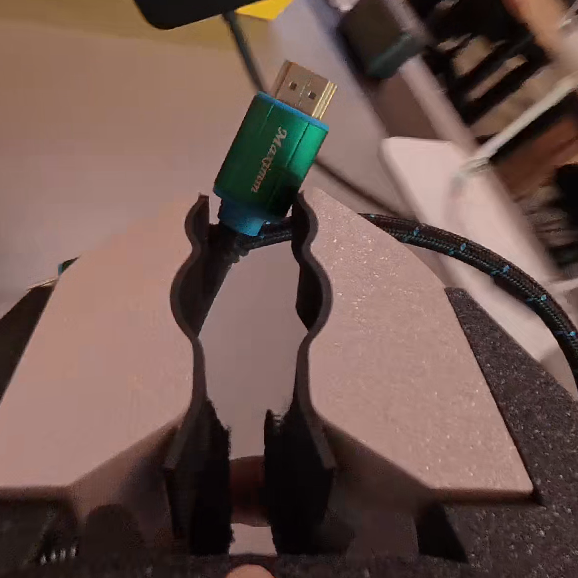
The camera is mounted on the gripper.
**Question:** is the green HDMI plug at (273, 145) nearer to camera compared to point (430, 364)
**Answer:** no

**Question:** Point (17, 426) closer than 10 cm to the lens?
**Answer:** yes

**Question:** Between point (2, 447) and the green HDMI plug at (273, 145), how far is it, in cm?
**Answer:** about 8.7 cm

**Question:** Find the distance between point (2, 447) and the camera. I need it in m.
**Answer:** about 0.068 m

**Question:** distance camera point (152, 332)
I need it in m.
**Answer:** about 0.085 m

